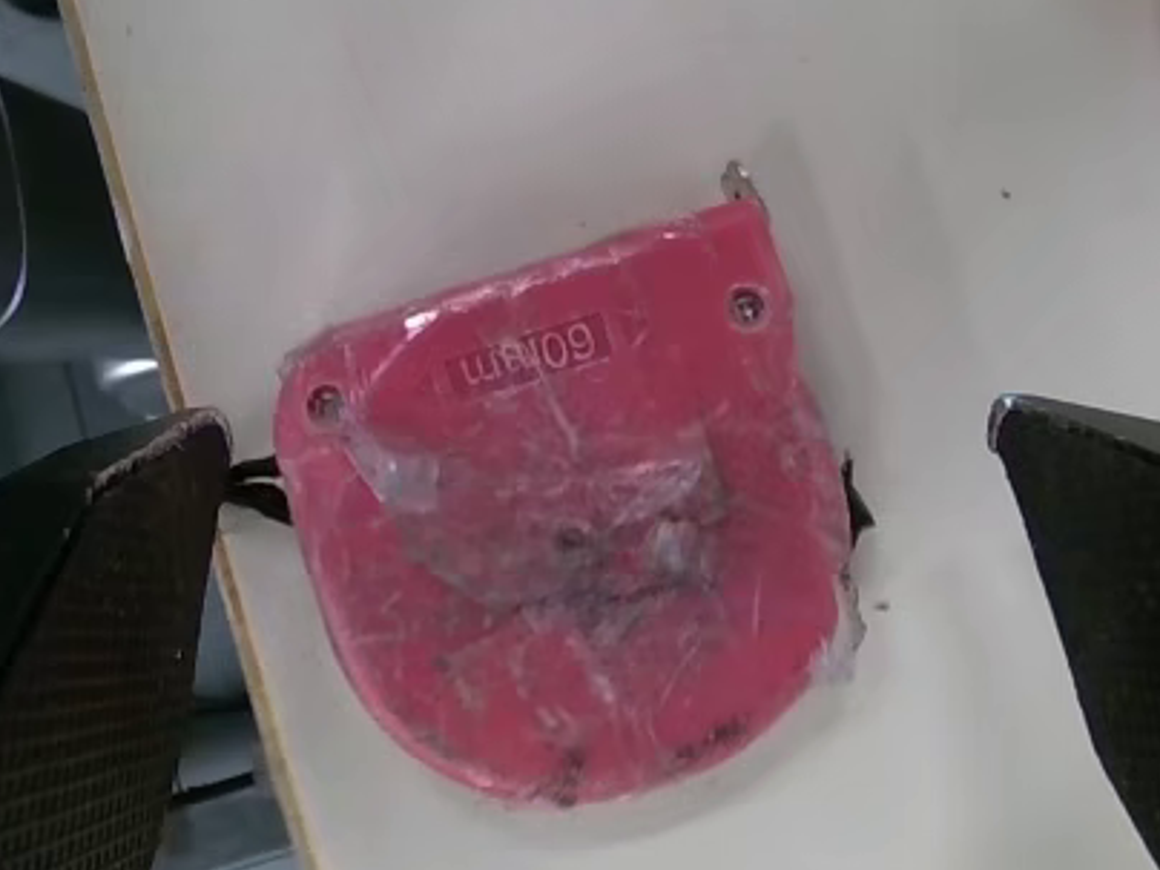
the tape measure grip opening (inches): 2.2
